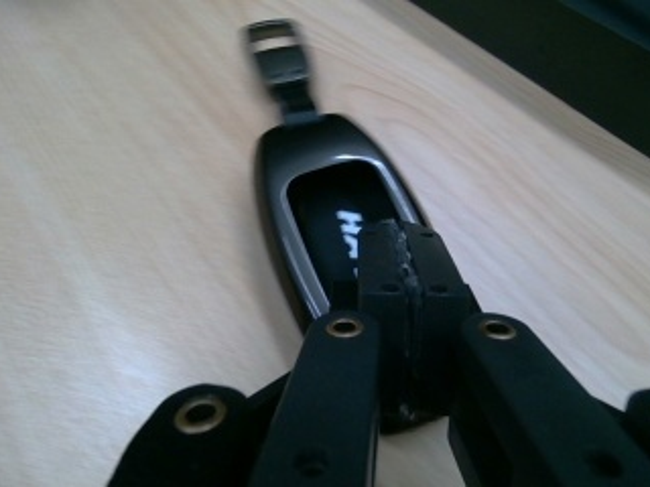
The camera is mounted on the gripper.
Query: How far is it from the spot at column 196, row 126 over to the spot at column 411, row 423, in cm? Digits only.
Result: 11.4
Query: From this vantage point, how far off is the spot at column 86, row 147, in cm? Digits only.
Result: 14.6
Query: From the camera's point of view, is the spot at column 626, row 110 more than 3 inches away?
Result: Yes
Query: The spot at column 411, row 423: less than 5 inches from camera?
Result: Yes
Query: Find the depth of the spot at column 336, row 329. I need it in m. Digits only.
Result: 0.071
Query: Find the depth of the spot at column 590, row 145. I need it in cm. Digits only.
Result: 14.0
